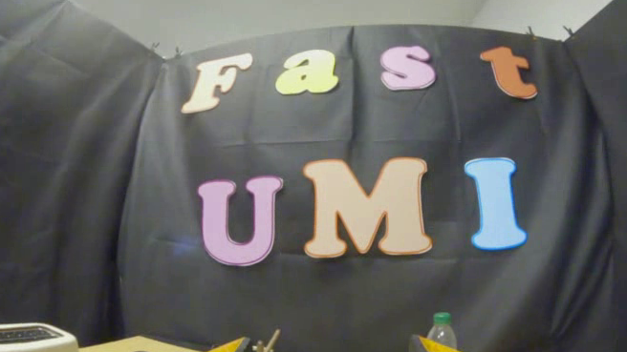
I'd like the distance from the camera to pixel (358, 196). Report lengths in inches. 36.6 inches
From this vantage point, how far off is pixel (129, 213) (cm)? 105.1 centimeters
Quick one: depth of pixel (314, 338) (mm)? 797 millimeters
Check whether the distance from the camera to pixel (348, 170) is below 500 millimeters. no
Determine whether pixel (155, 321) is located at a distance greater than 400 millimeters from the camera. yes
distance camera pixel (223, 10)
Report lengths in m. 1.731 meters
